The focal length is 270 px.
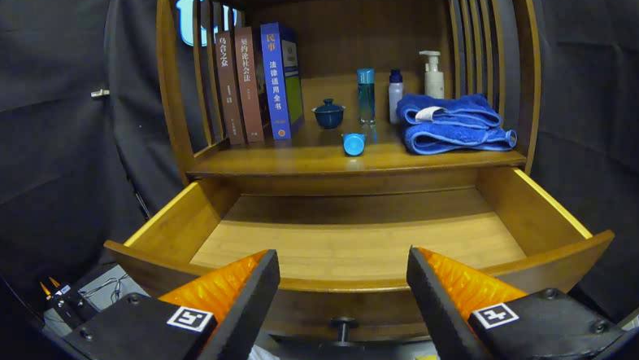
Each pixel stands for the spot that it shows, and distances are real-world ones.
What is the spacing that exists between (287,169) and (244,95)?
0.235 meters

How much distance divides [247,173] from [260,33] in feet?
1.157

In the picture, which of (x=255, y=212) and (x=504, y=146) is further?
(x=255, y=212)

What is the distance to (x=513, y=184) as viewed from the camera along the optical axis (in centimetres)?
33.6

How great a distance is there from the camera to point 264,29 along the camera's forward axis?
1.478 feet

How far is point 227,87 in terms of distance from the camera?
0.496 metres

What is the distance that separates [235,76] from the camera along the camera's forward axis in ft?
1.610

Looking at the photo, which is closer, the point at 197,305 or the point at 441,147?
the point at 197,305

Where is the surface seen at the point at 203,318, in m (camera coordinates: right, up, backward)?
(-0.041, -0.056, -0.074)

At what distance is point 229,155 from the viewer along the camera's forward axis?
491 millimetres

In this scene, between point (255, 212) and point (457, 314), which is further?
point (255, 212)

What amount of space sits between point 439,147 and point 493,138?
0.095 meters

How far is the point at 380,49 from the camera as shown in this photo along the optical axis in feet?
1.874

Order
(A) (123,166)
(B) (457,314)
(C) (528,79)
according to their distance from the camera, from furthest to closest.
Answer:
(A) (123,166)
(C) (528,79)
(B) (457,314)

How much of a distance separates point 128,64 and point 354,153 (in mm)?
1041

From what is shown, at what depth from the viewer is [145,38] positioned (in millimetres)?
743

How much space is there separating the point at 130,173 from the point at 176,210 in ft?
3.029

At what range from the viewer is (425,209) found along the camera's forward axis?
45.6 cm

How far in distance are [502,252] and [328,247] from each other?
0.871ft

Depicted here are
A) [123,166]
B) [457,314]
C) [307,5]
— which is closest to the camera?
[457,314]

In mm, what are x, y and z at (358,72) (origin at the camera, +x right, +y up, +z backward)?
(86, 273, -545)

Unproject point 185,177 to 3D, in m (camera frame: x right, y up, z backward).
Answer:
(-0.228, 0.000, -0.415)

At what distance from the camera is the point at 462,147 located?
371mm
